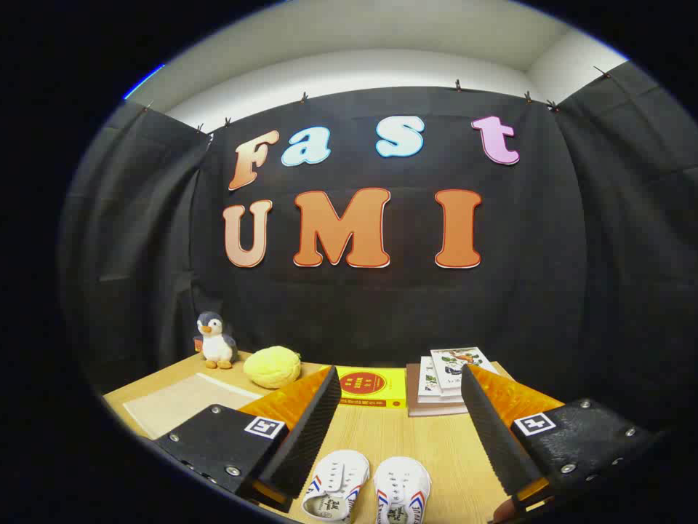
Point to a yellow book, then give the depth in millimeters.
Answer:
[371,387], 528 millimeters

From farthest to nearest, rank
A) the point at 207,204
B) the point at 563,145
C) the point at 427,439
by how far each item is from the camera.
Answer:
the point at 207,204, the point at 563,145, the point at 427,439

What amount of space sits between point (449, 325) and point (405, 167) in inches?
26.68

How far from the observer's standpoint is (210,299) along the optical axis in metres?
1.059

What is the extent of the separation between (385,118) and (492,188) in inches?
21.47

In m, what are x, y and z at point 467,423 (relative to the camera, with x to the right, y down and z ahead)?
(0.230, 0.405, 0.353)

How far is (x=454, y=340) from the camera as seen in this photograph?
2.421ft

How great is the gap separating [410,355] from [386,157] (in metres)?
0.846

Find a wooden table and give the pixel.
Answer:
[435, 466]

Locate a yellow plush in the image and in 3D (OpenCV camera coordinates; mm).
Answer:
[273,366], at (-223, 317, 575)

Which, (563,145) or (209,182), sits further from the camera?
(209,182)

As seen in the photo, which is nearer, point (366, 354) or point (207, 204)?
point (366, 354)

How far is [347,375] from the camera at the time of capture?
0.603 metres

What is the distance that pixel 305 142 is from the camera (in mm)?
915

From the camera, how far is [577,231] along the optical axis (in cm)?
57.6

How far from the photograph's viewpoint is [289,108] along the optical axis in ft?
3.169

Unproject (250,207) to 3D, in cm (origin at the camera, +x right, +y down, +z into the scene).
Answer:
(-45.0, -27.7, 98.1)

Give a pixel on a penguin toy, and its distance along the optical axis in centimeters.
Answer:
(216, 340), 69.8 centimeters

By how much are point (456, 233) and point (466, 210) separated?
10.2cm

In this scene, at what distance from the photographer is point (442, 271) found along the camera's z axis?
2.494 ft

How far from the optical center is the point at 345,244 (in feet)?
2.781
